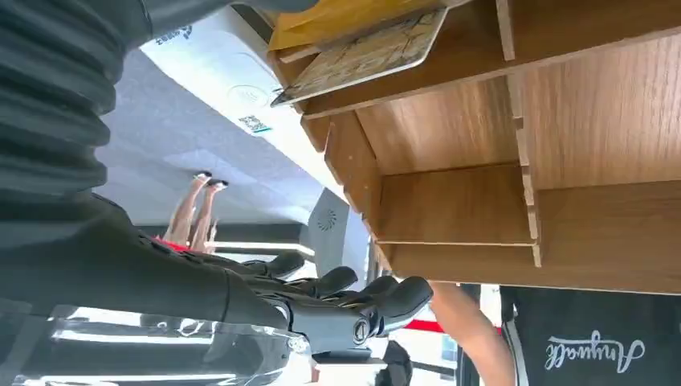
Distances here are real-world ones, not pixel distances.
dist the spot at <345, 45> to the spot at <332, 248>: 126.1 cm
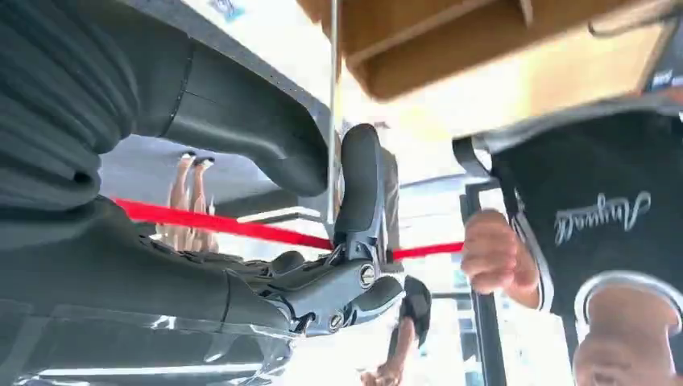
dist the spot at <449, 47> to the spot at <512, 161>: 70.3 cm
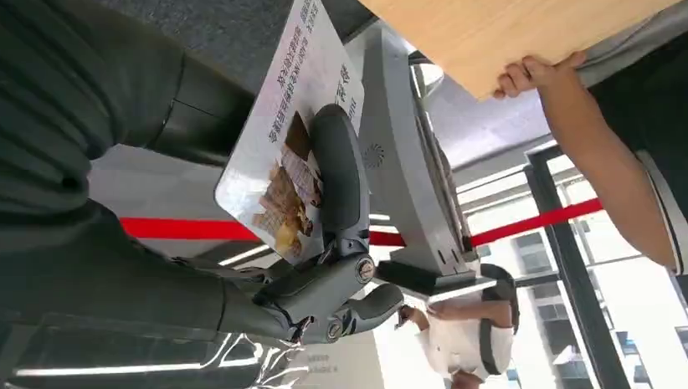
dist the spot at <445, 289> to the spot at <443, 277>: 5.3 cm
